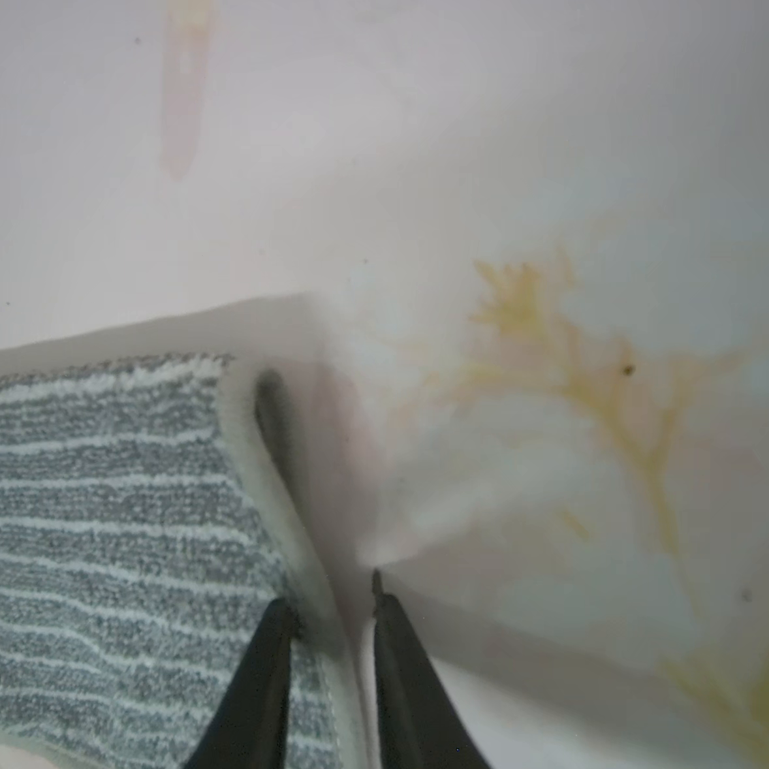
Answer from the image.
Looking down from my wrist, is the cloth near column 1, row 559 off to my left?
Yes.

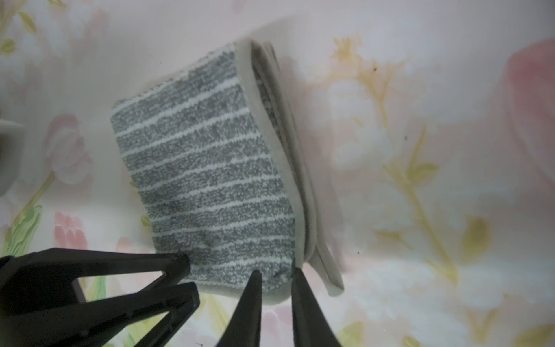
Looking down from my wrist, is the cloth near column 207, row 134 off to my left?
Yes.

